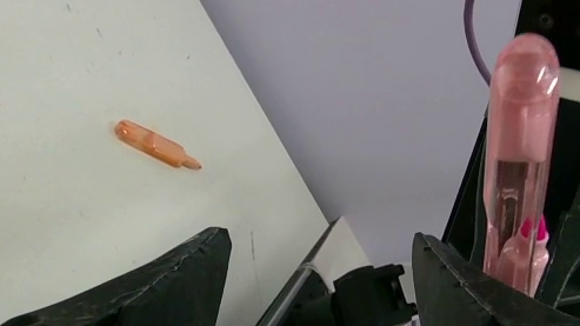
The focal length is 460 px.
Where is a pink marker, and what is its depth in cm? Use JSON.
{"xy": [522, 106], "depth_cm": 9.7}
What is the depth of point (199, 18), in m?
0.715
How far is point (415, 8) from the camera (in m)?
0.695
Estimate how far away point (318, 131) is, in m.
0.791
